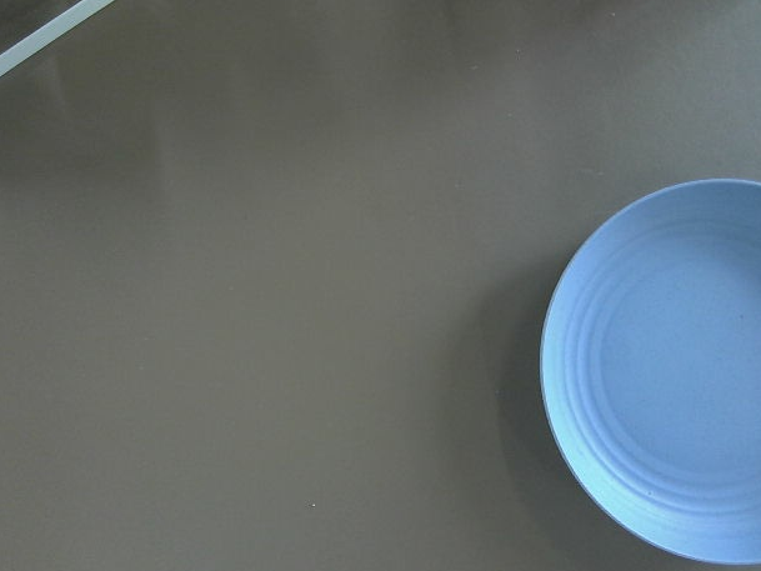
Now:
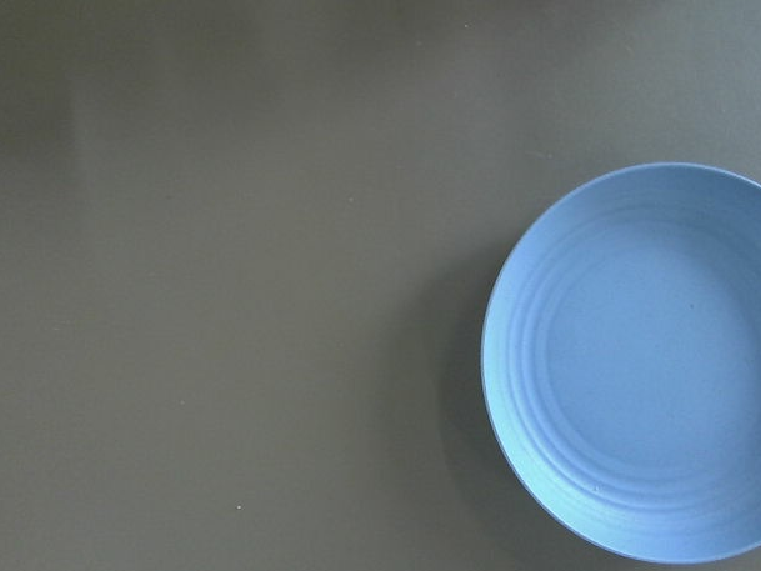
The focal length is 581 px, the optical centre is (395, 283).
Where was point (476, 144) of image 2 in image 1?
[530, 163]
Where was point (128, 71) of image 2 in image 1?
[204, 102]
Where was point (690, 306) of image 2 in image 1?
[740, 316]
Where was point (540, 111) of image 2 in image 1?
[591, 131]
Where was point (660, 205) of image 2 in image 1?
[710, 219]
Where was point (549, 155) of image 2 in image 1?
[600, 172]
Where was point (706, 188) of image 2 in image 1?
[755, 202]
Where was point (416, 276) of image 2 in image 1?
[475, 290]
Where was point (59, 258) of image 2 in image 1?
[144, 276]
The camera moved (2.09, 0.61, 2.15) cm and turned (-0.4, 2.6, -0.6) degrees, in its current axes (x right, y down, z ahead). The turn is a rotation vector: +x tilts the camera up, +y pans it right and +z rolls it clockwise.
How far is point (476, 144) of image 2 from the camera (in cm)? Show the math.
In image 1: (530, 163)
Lens distortion: small
With the camera's turn undone = (530, 163) rotated by (0.4, -2.6, 0.6) degrees = (504, 161)
Disparity in x = 504 - 476 = 28 px
Pixels from centre = 504 - 395 = 109 px
Depth = (focal length · move right - pixels from centre · move ahead) / disparity = (581 · 2.09 - 109 · 2.15) / 28 = (1214.29 - 234.35) / 28 = 979.94 / 28 = 35.0 cm
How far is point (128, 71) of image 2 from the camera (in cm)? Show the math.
In image 1: (204, 102)
Lens distortion: small
With the camera's turn undone = (204, 102) rotated by (0.4, -2.6, 0.6) degrees = (176, 92)
Disparity in x = 176 - 128 = 48 px
Pixels from centre = 176 - 395 = -219 px
Depth = (focal length · move right - pixels from centre · move ahead) / disparity = (581 · 2.09 - (-219) · 2.15) / 48 = (1214.29 - (-470.85)) / 48 = 1685.14 / 48 = 35.1 cm
